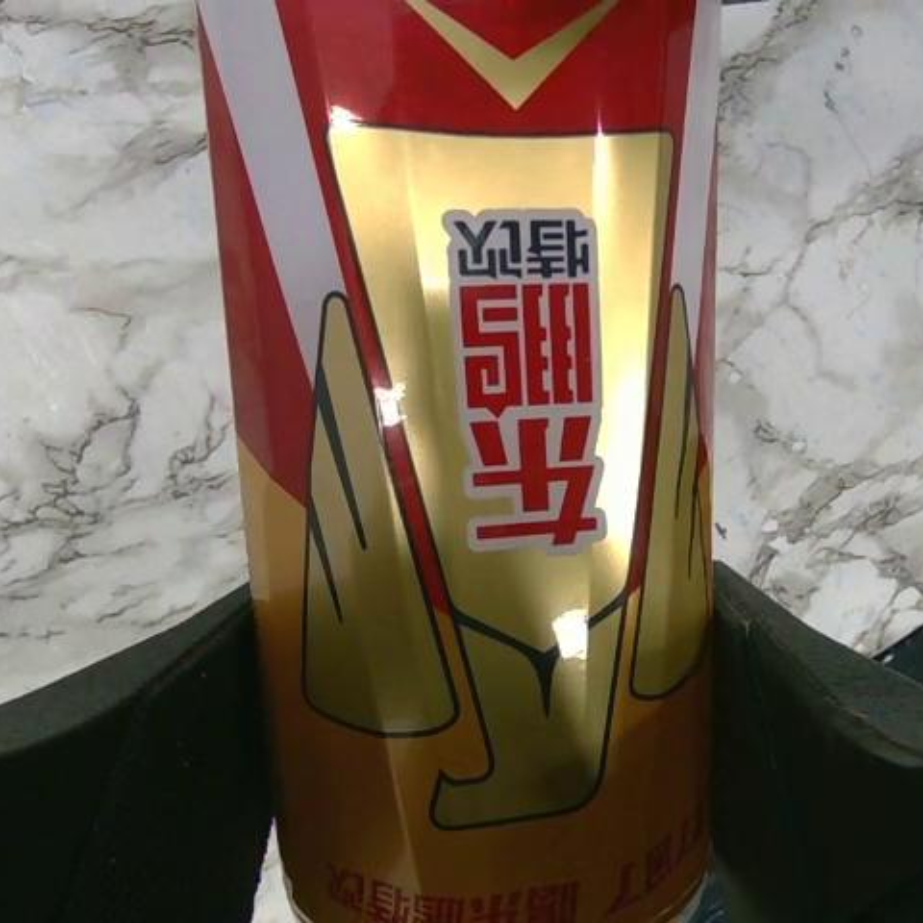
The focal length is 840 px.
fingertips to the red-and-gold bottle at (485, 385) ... 6.5 centimeters
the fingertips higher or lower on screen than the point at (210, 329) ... lower
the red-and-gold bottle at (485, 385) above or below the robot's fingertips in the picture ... above
